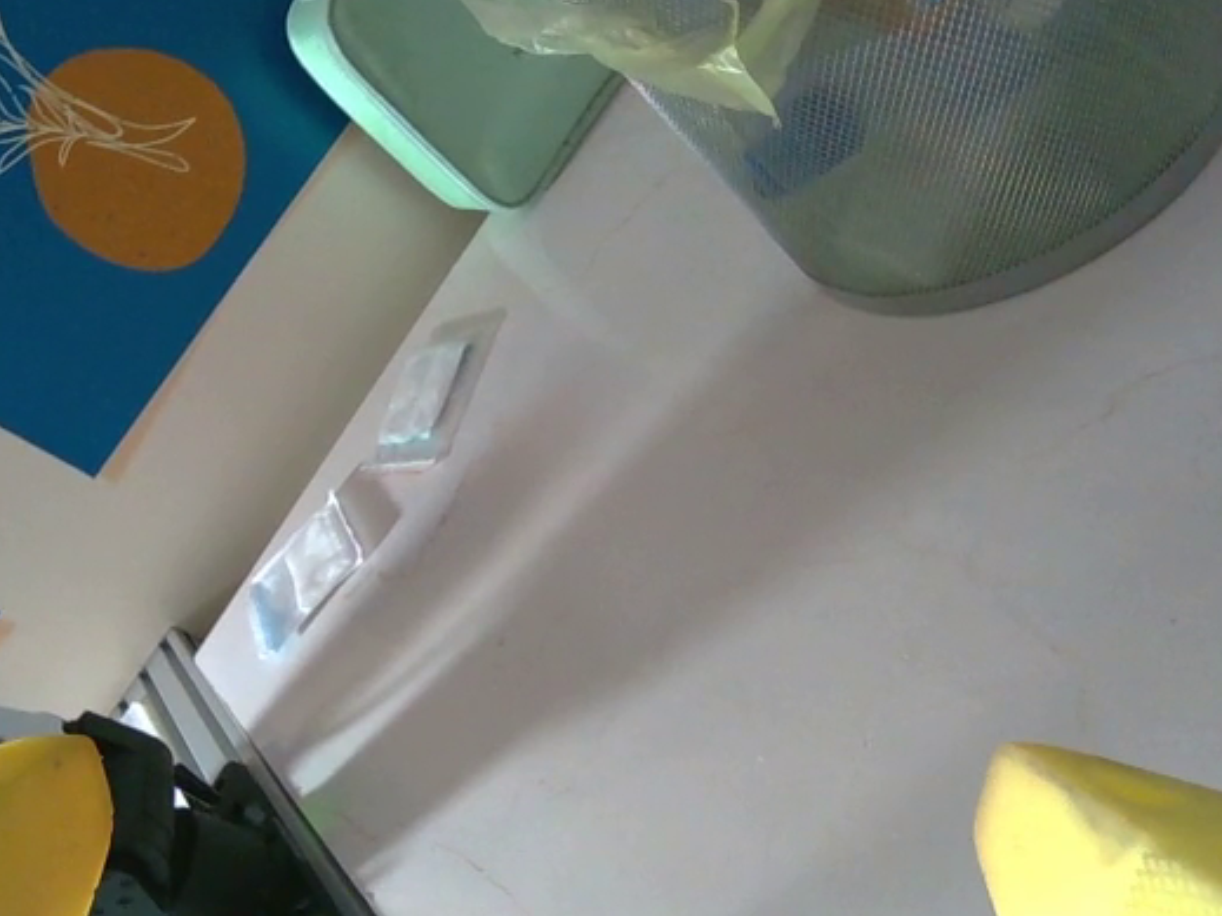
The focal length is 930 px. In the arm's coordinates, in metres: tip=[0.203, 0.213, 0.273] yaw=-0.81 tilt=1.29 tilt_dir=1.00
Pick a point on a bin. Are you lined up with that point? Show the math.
Bin: pixel (1018, 76)
Going straight down, the gripper lands: below the image
Error right in the image ≈ 0.095 m
Error up in the image ≈ 0.298 m
Image right, in the arm's axes = (cos(yaw), sin(yaw)) = (cos(-0.81), sin(-0.81)) = (0.689, -0.724)
Image up, in the arm's axes = (-sin(yaw), cos(yaw)) = (0.724, 0.689)
Move = error right × image right + error up × image up = 0.095 × (0.689, -0.724) + 0.298 × (0.724, 0.689) = (0.281, 0.137) m
Target = tip + move = (0.203, 0.213) + (0.281, 0.137) = (0.484, 0.350) m
Distance to move = √(0.281² + 0.137²) = 0.313 m
Lined up (within 0.02 m)? 0.313 ≥ 0.02, so no
